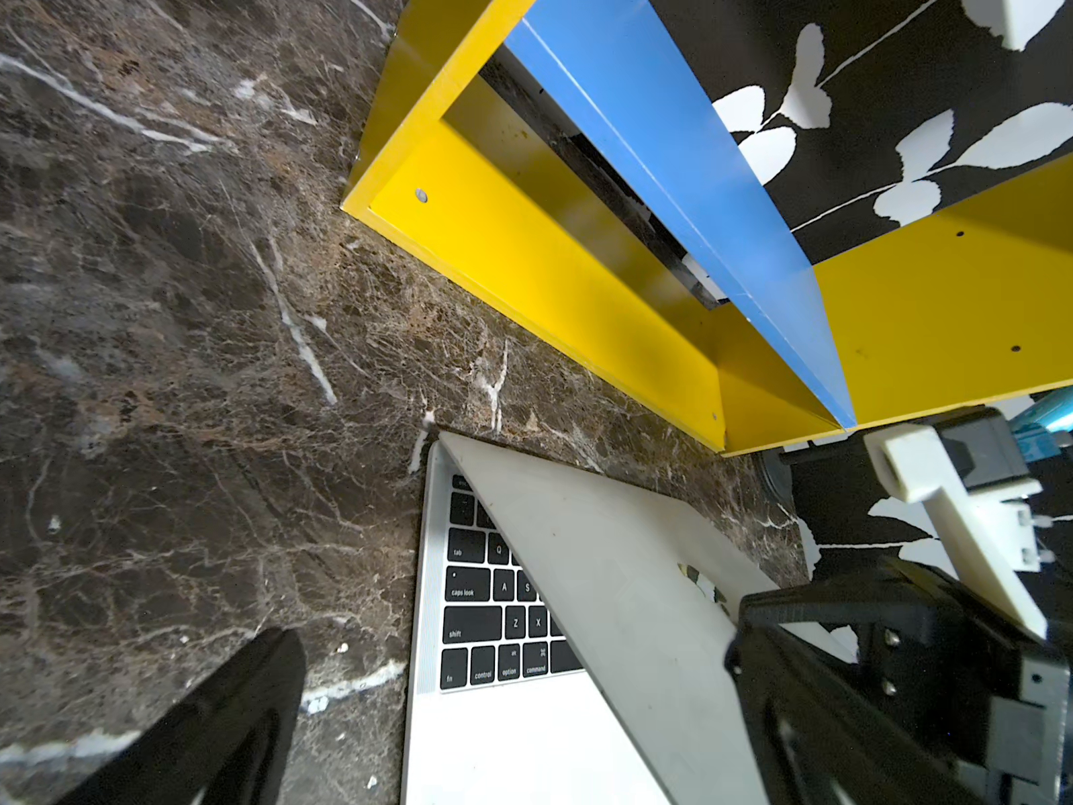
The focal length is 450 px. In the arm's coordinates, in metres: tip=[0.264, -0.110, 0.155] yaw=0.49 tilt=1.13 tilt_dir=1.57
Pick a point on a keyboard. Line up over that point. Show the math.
Keyboard: at (503, 639)
Where the gripper would land: (277, 638)
Gap right in the image ≈ 0.122 m
Gap up in the image ≈ -0.001 m
Image right, in the arm's axes = (cos(yaw), sin(yaw)) = (cos(0.49), sin(0.49)) = (0.882, 0.471)
Image up, in the arm's axes = (-sin(yaw), cos(yaw)) = (-0.471, 0.882)
Move = gap right × image right + gap up × image up = 0.122 × (0.882, 0.471) + (-0.001) × (-0.471, 0.882) = (0.108, 0.057) m
Goal = tip + move = (0.264, -0.110) + (0.108, 0.057) = (0.372, -0.053) m
Distance to move = √(0.108² + 0.057²) = 0.122 m
Lined up to begin with (within 0.02 m)? 0.122 ≥ 0.02, so no
